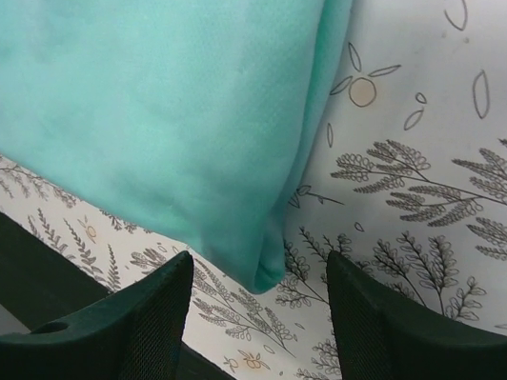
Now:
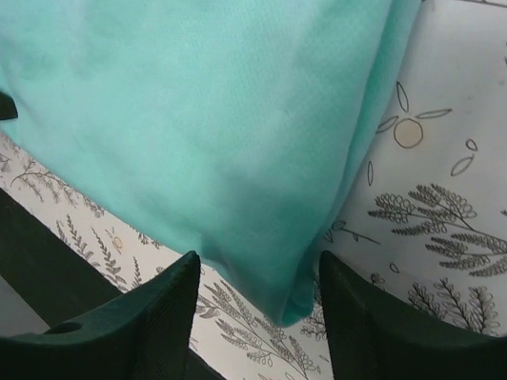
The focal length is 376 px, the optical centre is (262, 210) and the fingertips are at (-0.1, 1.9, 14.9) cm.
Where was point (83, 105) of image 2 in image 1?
[46, 88]
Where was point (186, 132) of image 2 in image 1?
[149, 104]
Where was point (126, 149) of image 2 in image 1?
[91, 128]
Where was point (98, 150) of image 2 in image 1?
[64, 133]
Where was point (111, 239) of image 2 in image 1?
[84, 229]
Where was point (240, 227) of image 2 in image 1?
[206, 192]
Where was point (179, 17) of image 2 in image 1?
out of view
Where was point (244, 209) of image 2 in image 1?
[208, 173]
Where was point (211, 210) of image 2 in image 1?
[178, 180]
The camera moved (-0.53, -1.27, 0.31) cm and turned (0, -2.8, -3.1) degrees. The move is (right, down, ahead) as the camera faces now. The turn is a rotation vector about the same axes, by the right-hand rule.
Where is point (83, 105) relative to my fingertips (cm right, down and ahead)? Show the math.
In image 1: (46, 88)
Lens distortion: small
Without the rotation = (46, 88) rotated by (0, 2.8, 3.1) degrees = (76, 80)
Shift in y = 80 - 105 = -25 px
Pixels from centre = 80 - 210 = -130 px
Depth = (focal length * move down - pixels from centre * move ahead) / shift = (376 * (-1.27) - (-130) * 0.31) / (-25) = (-477.52 - (-40.3)) / (-25) = -437.22 / (-25) = 17.5 cm
Right of the camera = (x - centre x) * depth / focal length = (83 - 262) * 17.5 / 376 = -8.3 cm
Down from the camera = (y - centre y) * depth / focal length = (105 - 210) * 17.5 / 376 = -4.9 cm
From the fingertips = (right, down, depth) - fingertips = (-8.3, -4.9, 17.5) - (-0.1, 1.9, 14.9) = (-8.2, -6.8, 2.6) cm
Between the fingers? no
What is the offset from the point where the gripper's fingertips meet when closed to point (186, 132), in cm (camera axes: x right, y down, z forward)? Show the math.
In image 1: (149, 104)
Lens distortion: small
Without the rotation = (149, 104) rotated by (0, 2.8, 3.1) degrees = (175, 100)
Shift in y = 100 - 132 = -32 px
Pixels from centre = 100 - 210 = -110 px
Depth = (focal length * move down - pixels from centre * move ahead) / shift = (376 * (-1.27) - (-110) * 0.31) / (-32) = (-477.52 - (-34.1)) / (-32) = -443.42 / (-32) = 13.9 cm
Right of the camera = (x - centre x) * depth / focal length = (186 - 262) * 13.9 / 376 = -2.8 cm
Down from the camera = (y - centre y) * depth / focal length = (132 - 210) * 13.9 / 376 = -2.9 cm
From the fingertips = (right, down, depth) - fingertips = (-2.8, -2.9, 13.9) - (-0.1, 1.9, 14.9) = (-2.7, -4.8, -1.0) cm
Between the fingers? no
